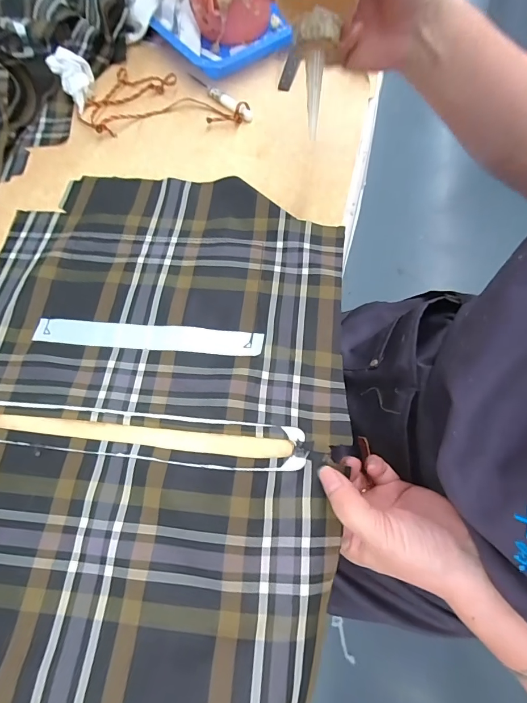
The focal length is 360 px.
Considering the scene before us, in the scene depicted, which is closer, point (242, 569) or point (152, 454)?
point (242, 569)

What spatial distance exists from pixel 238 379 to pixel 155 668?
7.93 inches

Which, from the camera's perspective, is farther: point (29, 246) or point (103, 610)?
point (29, 246)

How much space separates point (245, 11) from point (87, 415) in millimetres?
542

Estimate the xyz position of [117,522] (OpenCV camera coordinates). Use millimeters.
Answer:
(-109, 128, 272)

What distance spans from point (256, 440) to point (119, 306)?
0.183 metres

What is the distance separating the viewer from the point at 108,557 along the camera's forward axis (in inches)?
10.34

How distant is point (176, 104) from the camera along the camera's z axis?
1.522 ft

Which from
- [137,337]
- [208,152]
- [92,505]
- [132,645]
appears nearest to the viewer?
[132,645]

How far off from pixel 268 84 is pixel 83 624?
0.596 metres

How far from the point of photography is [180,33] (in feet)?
1.657

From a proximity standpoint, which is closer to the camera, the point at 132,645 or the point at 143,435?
the point at 132,645

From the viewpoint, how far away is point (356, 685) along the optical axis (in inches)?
51.72

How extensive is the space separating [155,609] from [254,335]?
216mm

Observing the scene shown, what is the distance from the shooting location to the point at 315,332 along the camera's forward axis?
0.330 metres

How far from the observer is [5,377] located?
0.325m

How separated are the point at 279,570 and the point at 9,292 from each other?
13.62 inches

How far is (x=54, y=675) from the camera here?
236mm

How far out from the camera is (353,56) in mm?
289

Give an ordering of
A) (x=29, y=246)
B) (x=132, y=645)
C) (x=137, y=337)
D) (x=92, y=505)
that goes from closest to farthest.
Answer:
1. (x=132, y=645)
2. (x=92, y=505)
3. (x=137, y=337)
4. (x=29, y=246)

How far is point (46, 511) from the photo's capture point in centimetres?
27.9

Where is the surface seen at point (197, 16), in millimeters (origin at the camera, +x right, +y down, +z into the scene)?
(-90, -455, 494)

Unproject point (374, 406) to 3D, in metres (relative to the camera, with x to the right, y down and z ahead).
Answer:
(0.112, 0.056, 0.368)
